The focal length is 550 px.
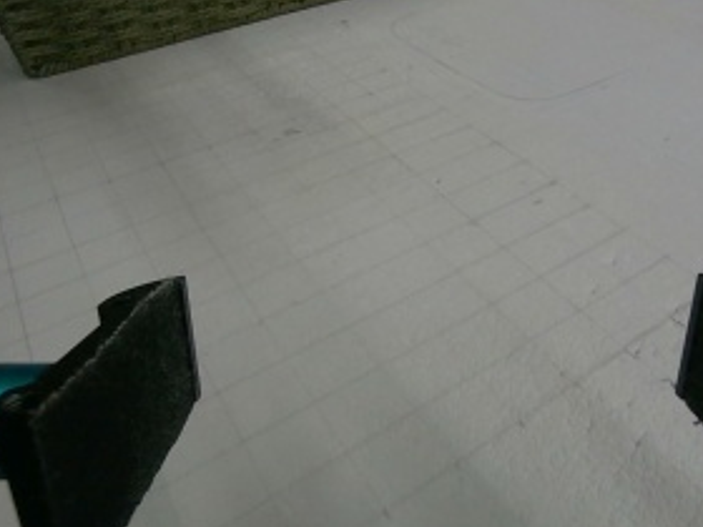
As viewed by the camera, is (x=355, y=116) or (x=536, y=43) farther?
(x=536, y=43)

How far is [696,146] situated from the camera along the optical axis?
0.839 ft

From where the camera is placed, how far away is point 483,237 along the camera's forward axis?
0.714ft

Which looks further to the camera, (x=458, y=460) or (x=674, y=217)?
(x=674, y=217)

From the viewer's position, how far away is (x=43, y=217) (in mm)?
243

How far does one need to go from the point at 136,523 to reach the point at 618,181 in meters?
0.226

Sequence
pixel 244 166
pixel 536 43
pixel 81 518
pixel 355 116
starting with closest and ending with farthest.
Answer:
pixel 81 518 < pixel 244 166 < pixel 355 116 < pixel 536 43

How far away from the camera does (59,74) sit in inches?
13.53

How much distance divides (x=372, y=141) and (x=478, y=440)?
16.3 centimetres

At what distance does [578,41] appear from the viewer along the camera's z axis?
0.346 meters

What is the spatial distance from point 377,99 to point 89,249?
166 millimetres

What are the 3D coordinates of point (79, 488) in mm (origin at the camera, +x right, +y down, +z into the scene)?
(-31, 26, 63)

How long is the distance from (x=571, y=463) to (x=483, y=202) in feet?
0.388

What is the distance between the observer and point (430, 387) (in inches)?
6.65

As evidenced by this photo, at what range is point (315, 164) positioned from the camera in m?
0.260

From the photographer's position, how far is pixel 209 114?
29.8cm

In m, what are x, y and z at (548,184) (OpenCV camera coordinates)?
(0.088, -0.035, 0.239)

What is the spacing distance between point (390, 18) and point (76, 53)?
204 millimetres

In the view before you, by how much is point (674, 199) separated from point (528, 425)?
13.5 centimetres

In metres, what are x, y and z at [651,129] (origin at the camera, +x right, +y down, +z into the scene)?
(0.151, -0.068, 0.268)

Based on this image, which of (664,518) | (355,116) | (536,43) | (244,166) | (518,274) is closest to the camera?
(664,518)

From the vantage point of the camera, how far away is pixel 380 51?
345 millimetres

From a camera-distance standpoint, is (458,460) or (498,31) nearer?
(458,460)
